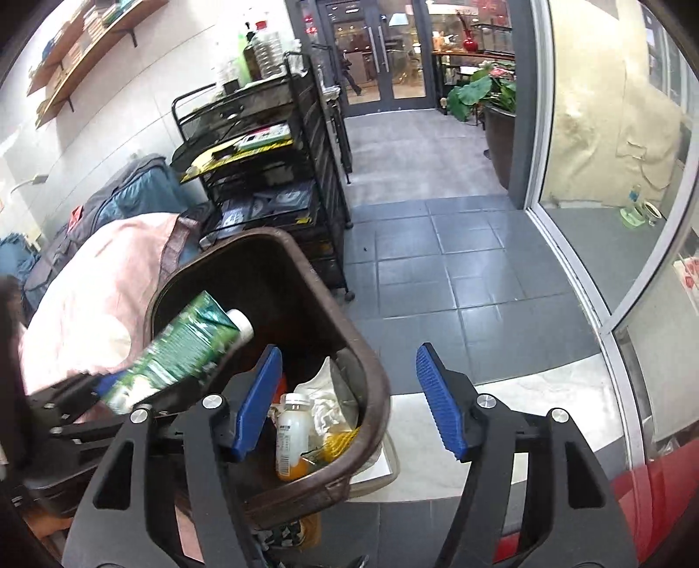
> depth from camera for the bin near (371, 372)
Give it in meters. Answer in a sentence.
The bin near (371, 372) sits about 0.176m away.
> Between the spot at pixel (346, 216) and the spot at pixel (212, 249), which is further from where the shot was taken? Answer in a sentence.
The spot at pixel (346, 216) lies farther out.
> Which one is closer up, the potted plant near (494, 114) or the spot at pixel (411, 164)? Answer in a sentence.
It's the potted plant near (494, 114).
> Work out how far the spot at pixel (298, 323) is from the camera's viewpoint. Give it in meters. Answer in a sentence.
It's roughly 0.436m from the lens.
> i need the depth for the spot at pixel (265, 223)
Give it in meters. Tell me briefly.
Estimated at 0.712m.
